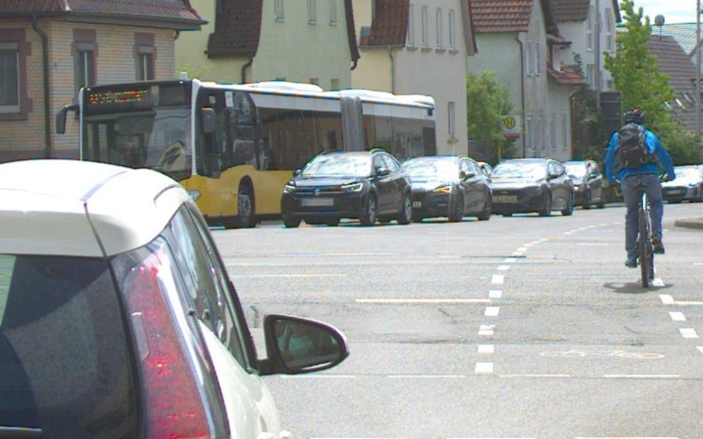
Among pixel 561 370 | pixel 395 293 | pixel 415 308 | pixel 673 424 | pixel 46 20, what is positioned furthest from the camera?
pixel 46 20

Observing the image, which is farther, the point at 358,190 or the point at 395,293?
the point at 358,190

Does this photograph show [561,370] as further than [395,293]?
No

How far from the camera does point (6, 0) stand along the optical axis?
6208cm

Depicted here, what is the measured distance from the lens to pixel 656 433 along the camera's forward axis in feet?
48.9

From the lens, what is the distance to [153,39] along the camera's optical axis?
66353mm

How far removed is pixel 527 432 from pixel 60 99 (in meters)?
48.0

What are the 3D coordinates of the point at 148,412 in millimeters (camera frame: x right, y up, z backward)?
(-355, -335, -4944)

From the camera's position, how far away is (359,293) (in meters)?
26.6

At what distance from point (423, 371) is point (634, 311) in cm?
705

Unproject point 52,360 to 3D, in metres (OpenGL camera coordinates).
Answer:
(-0.53, -0.25, -4.96)

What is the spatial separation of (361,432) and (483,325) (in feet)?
28.5

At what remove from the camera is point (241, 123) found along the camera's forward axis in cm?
5401

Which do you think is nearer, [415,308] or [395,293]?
[415,308]

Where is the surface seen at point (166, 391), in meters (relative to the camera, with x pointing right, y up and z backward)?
(-0.33, -0.31, -5.09)

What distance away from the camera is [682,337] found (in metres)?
22.6

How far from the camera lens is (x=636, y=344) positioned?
2148 centimetres

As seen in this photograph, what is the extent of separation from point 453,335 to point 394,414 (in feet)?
20.7

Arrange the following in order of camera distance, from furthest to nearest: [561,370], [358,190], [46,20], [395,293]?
[46,20] > [358,190] > [395,293] > [561,370]

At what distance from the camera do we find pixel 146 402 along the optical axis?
16.4ft

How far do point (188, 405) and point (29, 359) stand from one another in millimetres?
368

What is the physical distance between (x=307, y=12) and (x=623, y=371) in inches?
2328

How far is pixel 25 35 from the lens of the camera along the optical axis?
62.4 meters
